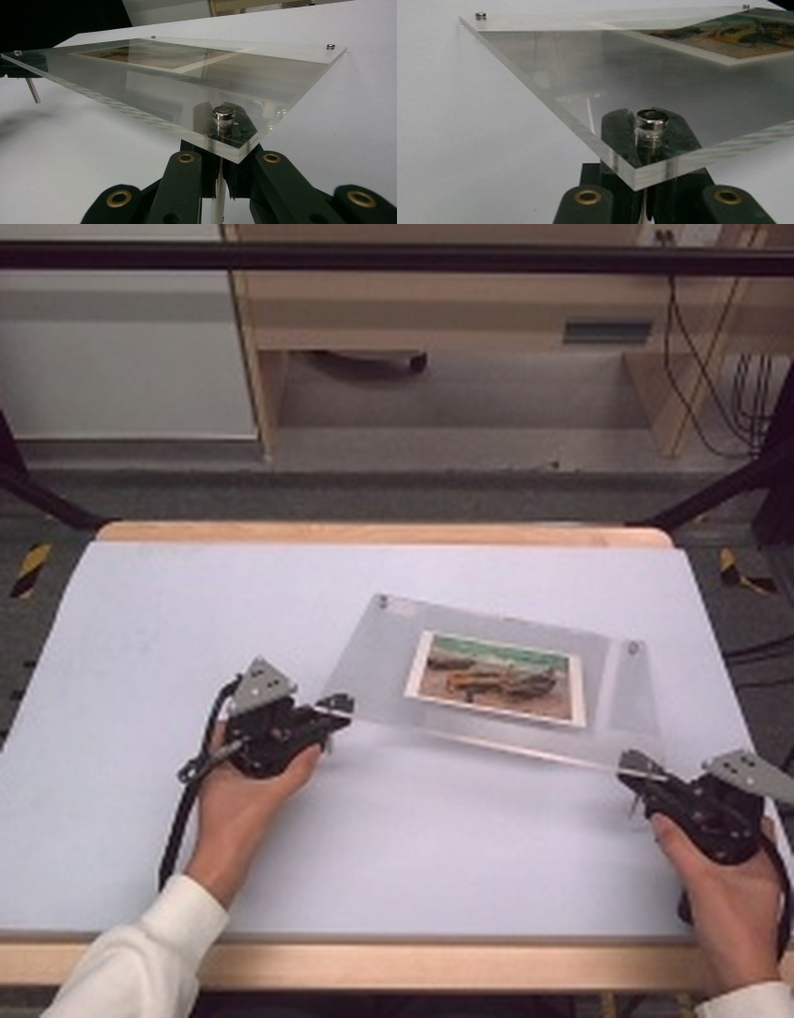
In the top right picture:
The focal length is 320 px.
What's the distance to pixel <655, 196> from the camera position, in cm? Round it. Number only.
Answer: 8
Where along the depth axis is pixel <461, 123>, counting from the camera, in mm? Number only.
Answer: 182
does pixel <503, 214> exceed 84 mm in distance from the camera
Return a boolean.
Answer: True
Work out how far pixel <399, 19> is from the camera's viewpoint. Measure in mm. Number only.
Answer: 251
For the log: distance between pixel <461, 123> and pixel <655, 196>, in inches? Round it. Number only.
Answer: 5
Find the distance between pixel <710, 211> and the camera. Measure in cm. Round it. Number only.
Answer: 6
